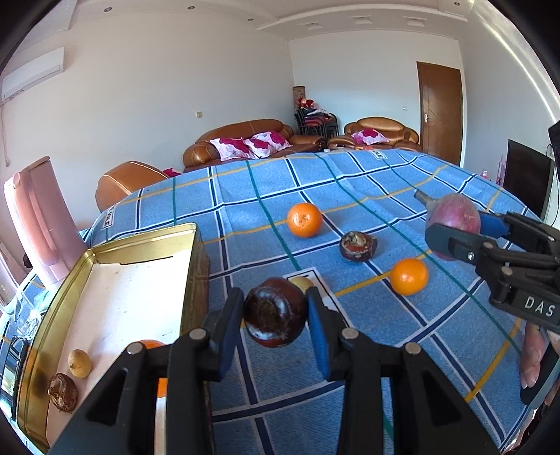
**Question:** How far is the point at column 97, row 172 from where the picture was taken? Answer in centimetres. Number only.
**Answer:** 160.4

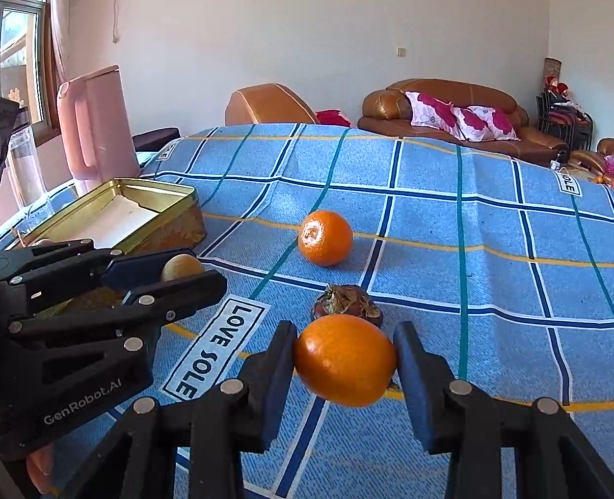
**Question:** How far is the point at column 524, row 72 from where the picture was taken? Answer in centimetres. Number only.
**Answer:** 259.3

